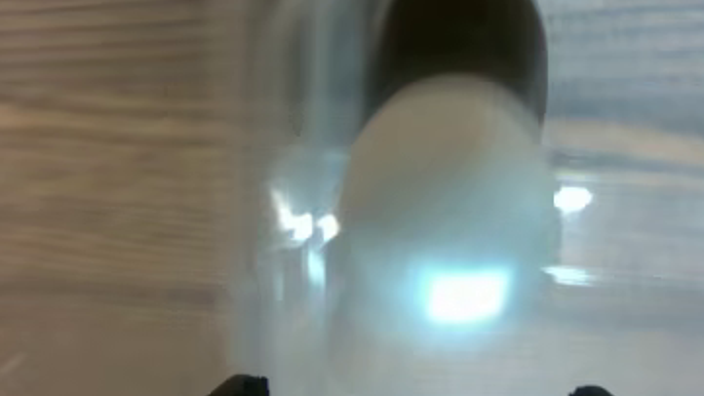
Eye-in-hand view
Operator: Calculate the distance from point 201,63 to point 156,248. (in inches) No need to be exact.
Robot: 3
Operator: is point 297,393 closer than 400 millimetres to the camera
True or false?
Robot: true
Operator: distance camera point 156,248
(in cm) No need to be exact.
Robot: 23
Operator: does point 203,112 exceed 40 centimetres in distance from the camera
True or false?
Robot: false
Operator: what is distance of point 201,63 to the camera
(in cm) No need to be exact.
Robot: 20
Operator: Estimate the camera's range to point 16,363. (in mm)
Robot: 269
